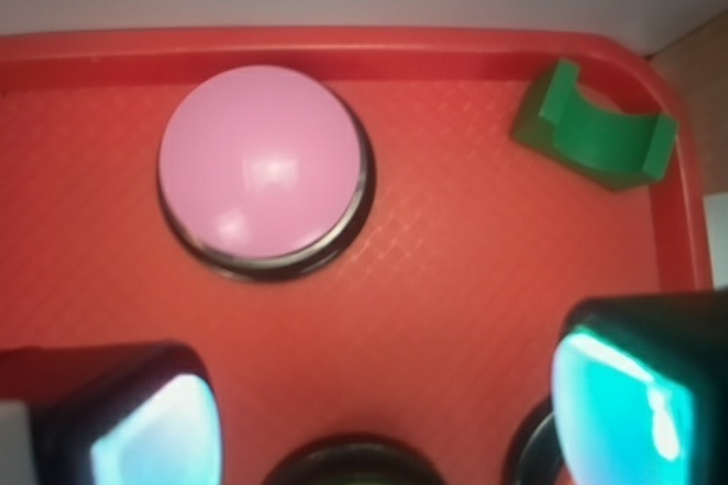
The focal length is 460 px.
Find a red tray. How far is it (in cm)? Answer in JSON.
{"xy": [418, 341], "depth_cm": 18.9}
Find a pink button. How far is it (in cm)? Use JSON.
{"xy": [264, 163], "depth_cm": 15.5}
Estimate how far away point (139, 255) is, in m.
0.18
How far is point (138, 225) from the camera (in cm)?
18.1
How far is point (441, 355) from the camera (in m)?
0.19
